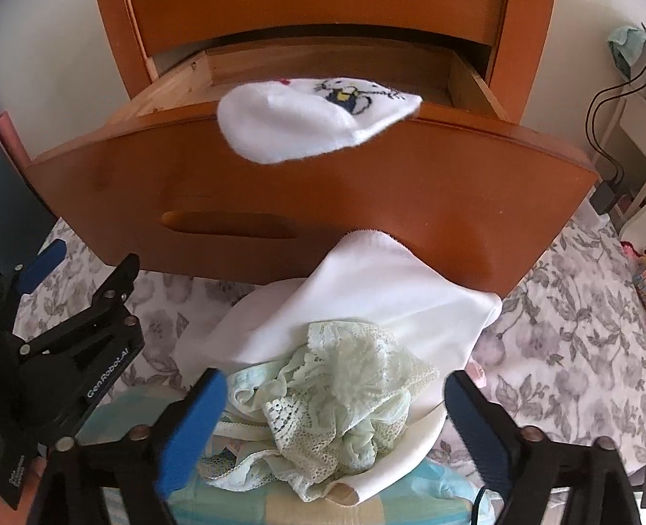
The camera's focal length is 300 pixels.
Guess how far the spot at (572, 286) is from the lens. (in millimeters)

336 mm

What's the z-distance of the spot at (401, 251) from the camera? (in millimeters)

145 mm

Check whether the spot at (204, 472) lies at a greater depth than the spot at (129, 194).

no

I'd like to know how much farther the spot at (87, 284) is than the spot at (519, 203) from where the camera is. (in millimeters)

273 mm

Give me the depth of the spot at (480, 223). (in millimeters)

133 mm

